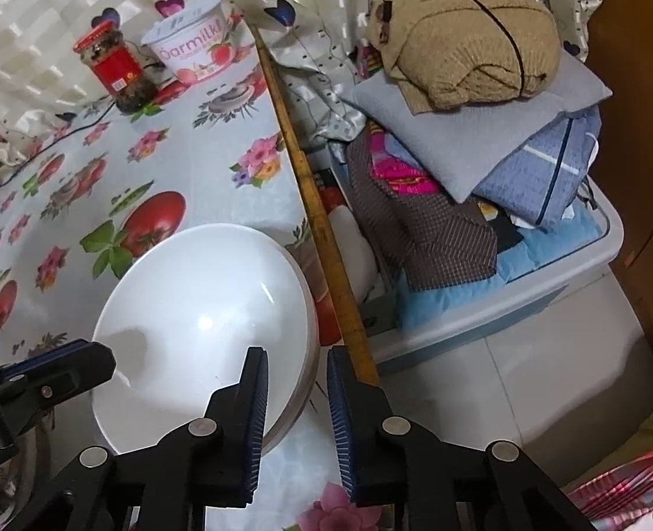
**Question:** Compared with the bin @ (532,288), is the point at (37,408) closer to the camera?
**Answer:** Yes

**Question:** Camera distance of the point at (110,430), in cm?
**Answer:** Its depth is about 11.9 cm.

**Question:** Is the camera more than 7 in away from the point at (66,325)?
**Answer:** Yes

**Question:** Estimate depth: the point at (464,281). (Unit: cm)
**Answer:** About 48.1 cm.

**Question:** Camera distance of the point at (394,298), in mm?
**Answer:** It's about 518 mm away.

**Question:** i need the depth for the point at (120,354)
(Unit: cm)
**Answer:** That's 14.7 cm.

